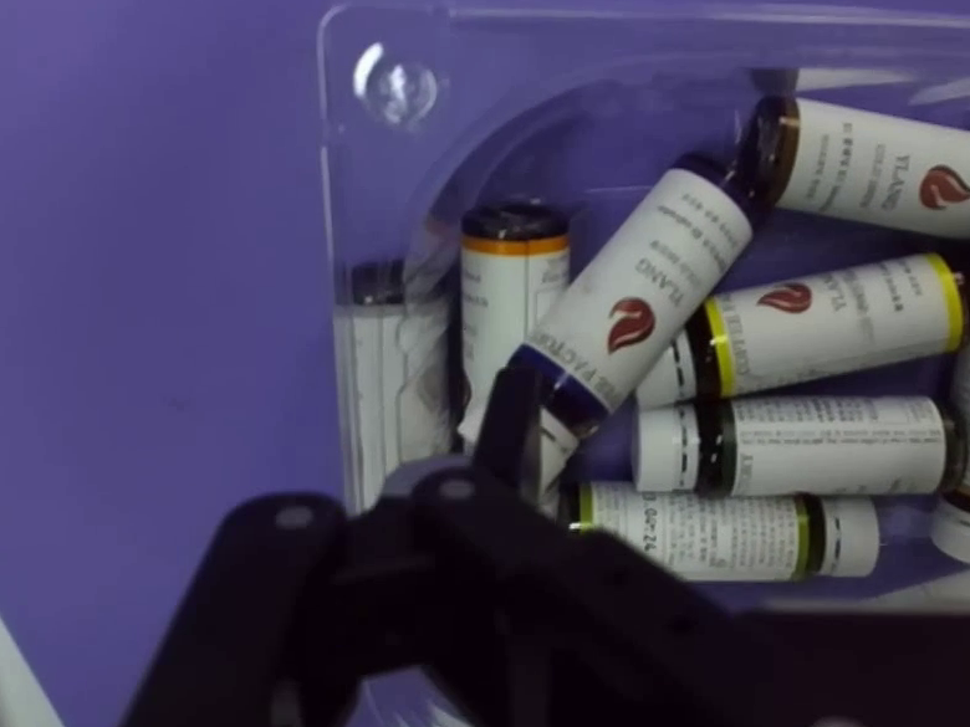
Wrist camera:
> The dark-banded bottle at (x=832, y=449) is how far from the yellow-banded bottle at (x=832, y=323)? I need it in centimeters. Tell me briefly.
About 3.1 centimeters apart.
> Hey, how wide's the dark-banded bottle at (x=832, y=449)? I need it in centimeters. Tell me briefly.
2.3 centimeters wide.
